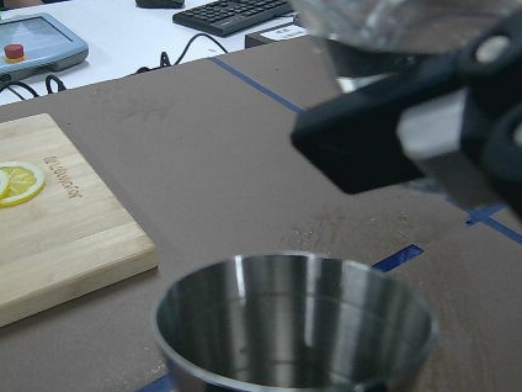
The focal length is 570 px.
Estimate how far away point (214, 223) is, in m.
0.436
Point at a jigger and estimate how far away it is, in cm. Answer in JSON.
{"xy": [297, 351], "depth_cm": 14.1}
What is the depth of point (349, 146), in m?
0.109
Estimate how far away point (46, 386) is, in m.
0.310
